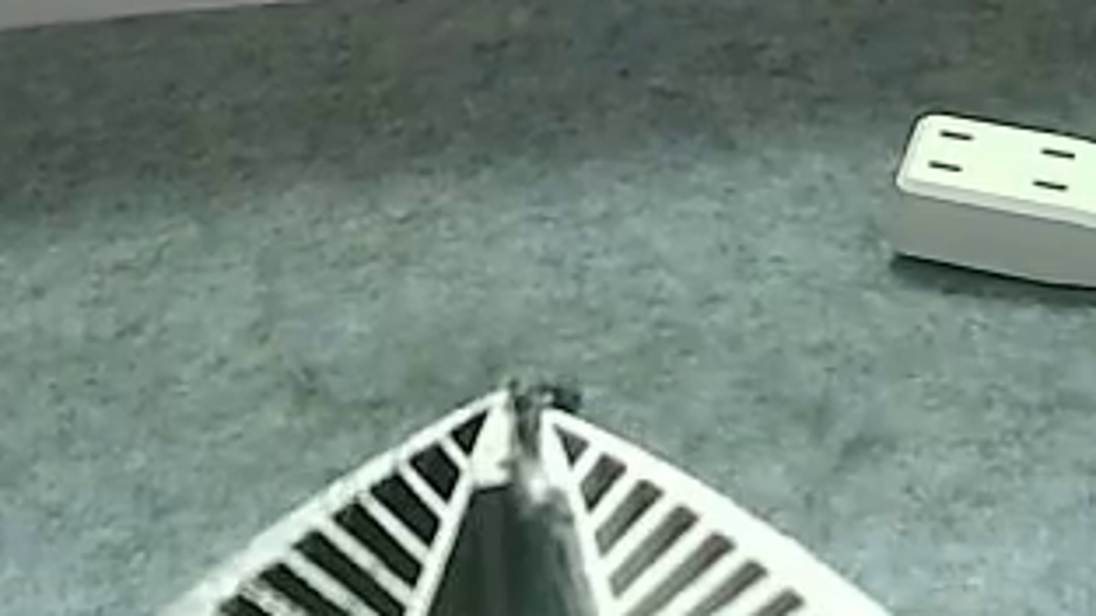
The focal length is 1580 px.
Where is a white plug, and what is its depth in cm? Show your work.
Position in the image: (985, 197)
Edges: (1020, 278), (1048, 133)
Size in the image = √((1048 - 1020)² + (278 - 133)²) = 148 px
Real size ≈ 3.2 cm
Distance = focal length · real size / size in the image = 1580 · 3.2 / 148 = 34.2 cm
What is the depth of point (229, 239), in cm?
38.4
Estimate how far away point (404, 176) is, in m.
0.397
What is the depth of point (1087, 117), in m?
0.379
